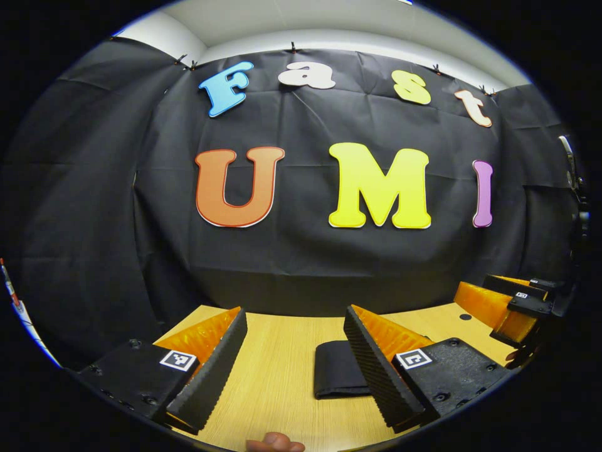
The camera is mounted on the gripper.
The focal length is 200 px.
Can you see the table?
Answer: Yes.
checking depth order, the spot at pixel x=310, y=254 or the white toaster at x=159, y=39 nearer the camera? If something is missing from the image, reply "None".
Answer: None
